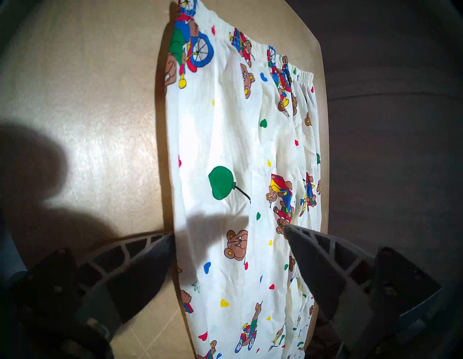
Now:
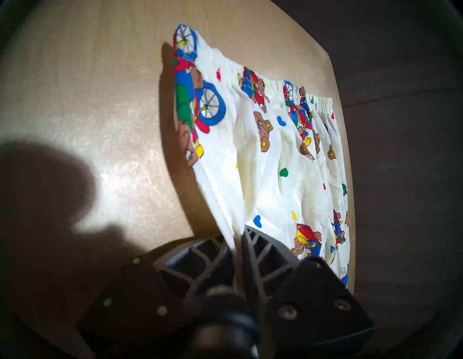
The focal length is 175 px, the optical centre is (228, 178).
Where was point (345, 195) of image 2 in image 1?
[318, 164]
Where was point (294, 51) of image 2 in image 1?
[285, 30]
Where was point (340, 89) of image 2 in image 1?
[330, 82]
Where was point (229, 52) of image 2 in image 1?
[228, 15]
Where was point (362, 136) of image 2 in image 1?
[346, 129]
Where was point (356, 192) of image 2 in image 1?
[334, 182]
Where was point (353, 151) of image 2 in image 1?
[335, 142]
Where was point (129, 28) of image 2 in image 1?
out of view
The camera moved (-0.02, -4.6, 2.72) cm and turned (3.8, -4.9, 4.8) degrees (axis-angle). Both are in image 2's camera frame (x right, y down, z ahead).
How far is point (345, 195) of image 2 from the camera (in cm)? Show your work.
Match in image 1: (318, 164)
Lens distortion: too large to triangulate
Depth: about 26.0 cm
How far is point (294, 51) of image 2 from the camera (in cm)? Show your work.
Match in image 1: (285, 30)
Lens distortion: too large to triangulate
Depth: about 21.4 cm
